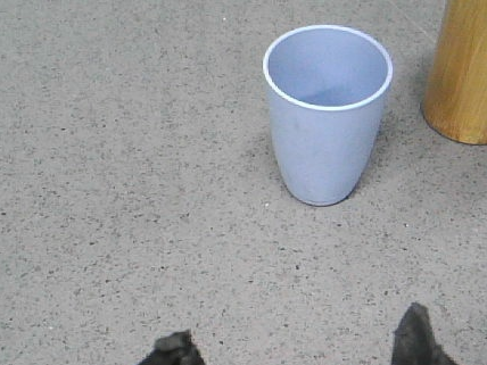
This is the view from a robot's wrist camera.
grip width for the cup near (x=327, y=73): 69 millimetres
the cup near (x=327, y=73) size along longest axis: 116 millimetres
